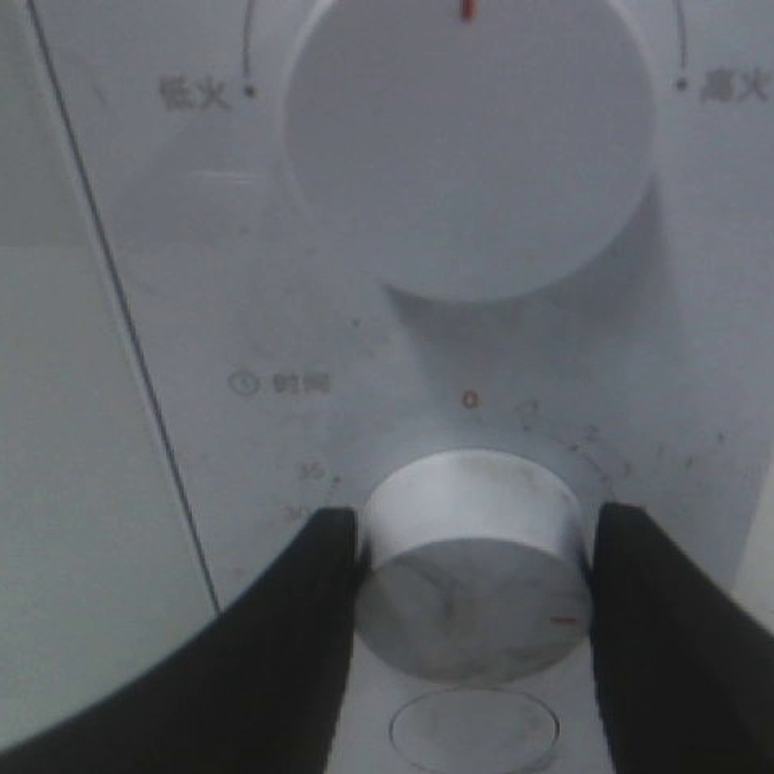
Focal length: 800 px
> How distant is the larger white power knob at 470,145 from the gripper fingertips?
6.5 centimeters.
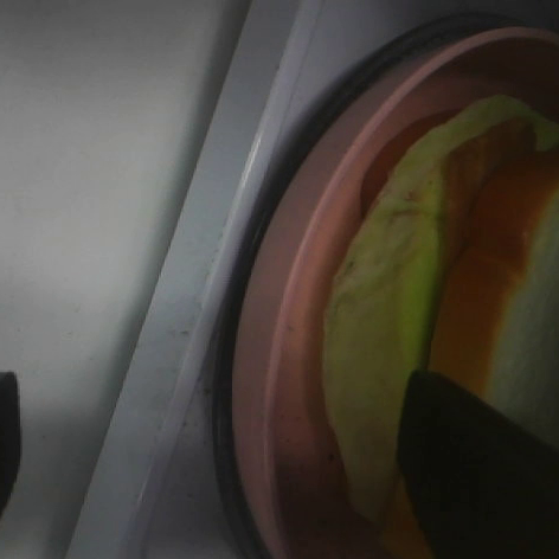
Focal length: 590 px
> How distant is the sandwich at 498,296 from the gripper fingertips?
11.1 centimeters.
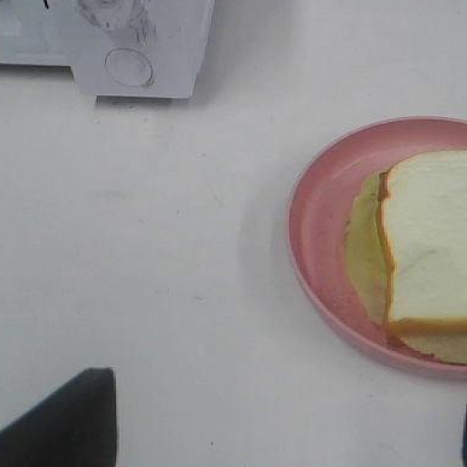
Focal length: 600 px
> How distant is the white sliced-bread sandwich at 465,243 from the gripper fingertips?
27.1 centimeters.
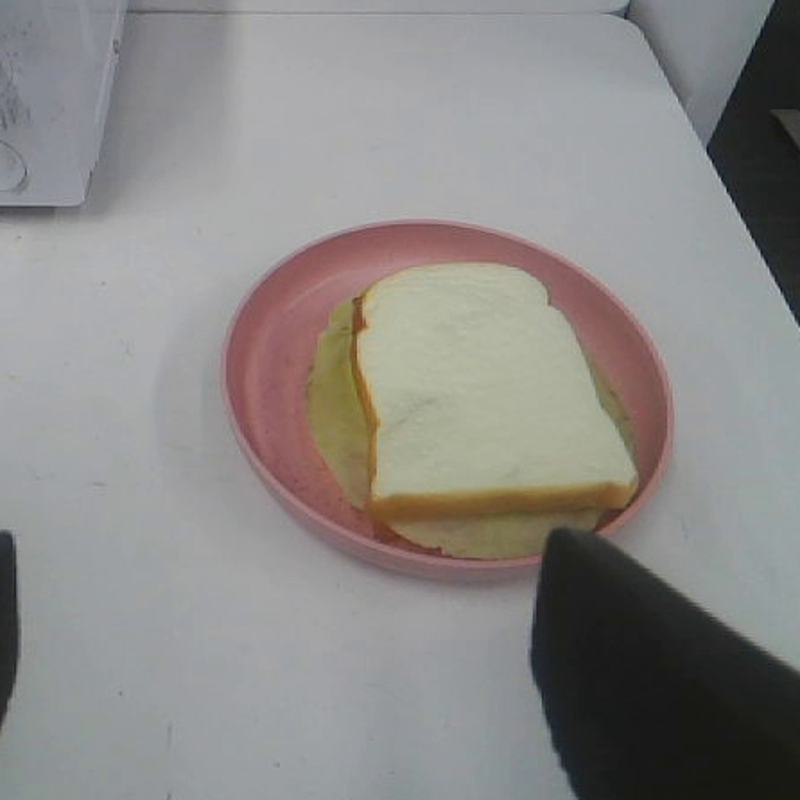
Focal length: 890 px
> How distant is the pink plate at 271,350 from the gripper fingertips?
33.1 centimeters.
